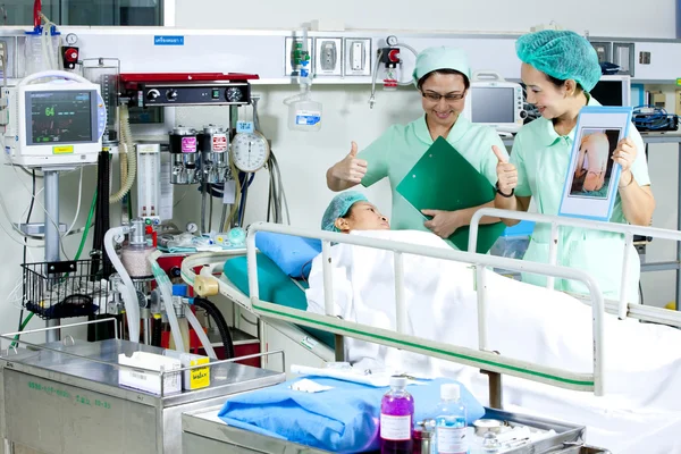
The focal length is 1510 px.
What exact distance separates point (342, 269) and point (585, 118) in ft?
2.95

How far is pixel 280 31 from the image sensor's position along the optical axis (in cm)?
695

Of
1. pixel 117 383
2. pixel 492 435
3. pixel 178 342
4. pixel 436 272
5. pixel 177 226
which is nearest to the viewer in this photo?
pixel 492 435

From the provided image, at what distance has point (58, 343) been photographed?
4.30 metres

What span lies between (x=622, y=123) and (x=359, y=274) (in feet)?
3.05

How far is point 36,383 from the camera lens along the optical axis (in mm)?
3857

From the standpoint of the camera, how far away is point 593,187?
15.2ft

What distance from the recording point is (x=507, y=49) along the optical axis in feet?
25.1

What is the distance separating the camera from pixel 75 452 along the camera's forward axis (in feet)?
12.1

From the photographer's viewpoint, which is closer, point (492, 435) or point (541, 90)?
point (492, 435)

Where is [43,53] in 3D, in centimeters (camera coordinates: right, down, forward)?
(-120, -70, 608)

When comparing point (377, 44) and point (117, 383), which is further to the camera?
point (377, 44)

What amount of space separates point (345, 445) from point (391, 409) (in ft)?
0.45

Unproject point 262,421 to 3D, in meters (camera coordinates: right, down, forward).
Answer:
(-0.16, 0.40, 3.07)

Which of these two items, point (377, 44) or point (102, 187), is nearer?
point (102, 187)

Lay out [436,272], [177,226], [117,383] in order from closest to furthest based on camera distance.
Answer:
1. [117,383]
2. [436,272]
3. [177,226]

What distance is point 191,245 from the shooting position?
238 inches

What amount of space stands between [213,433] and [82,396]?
584 mm

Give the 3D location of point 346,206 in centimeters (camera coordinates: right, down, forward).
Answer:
(2, -7, 511)

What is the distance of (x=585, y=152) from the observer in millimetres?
4668

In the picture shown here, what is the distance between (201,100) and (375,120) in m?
1.56

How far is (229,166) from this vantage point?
6.43 metres

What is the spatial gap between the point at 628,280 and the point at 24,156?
2278mm
